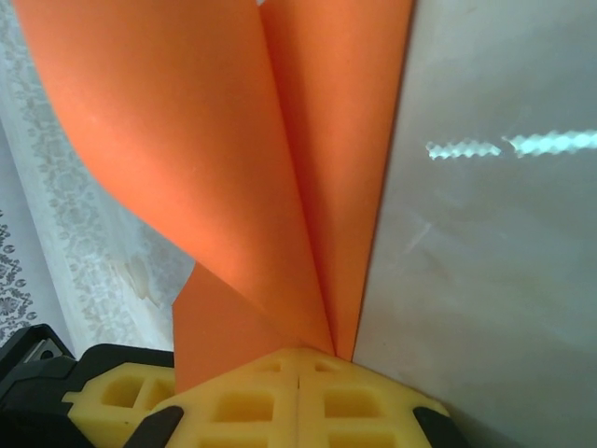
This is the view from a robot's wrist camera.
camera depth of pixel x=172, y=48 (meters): 0.063
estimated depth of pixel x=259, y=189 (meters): 0.073
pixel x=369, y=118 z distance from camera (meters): 0.061
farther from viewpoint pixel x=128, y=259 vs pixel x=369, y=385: pixel x=128, y=259
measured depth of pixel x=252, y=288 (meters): 0.081
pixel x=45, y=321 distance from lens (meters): 0.613
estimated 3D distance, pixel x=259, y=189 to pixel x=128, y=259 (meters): 0.158
